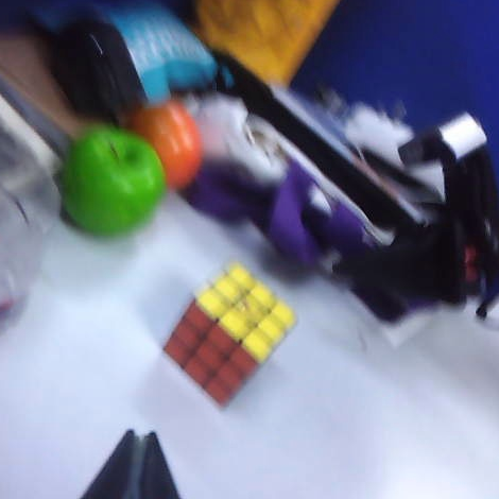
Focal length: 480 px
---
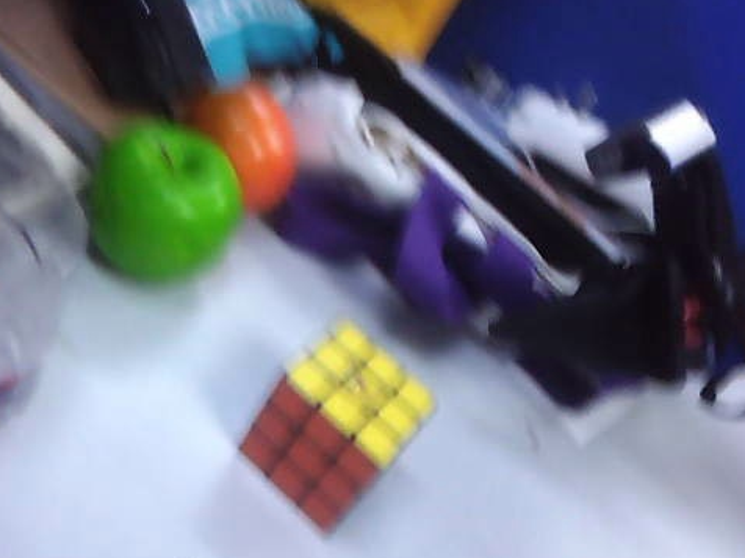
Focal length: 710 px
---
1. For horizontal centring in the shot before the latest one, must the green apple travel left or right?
right
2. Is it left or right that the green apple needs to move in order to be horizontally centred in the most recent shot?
right
